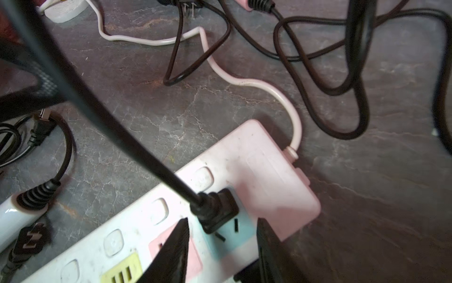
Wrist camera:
Shift the hand to face the power strip at (264, 156): how much over and up or down, in centimetres? Answer in a sentence.
To face the power strip at (264, 156) head-on, the hand should translate 2.9 centimetres right and 2.5 centimetres up.
Measure how far the black plug at (215, 210) sits above or below the gripper's centerline in the wrist view. Give it in centimetres. Answer in a sentence.
Relative to where the jaws point in the wrist view, the black plug at (215, 210) is 1.6 centimetres up.
fingertips to the power strip at (264, 156), forward component along the gripper's pointing direction only, in centimetres? Answer in a sentence.
The power strip at (264, 156) lies ahead of the gripper tips, along the gripper axis, by 3.6 centimetres.
How far laterally do the gripper fingers have to travel to be aligned with the black plug at (215, 210), in centimetres? Answer in a sentence.
Measured left/right from the fingertips, the black plug at (215, 210) sits 0.5 centimetres left.
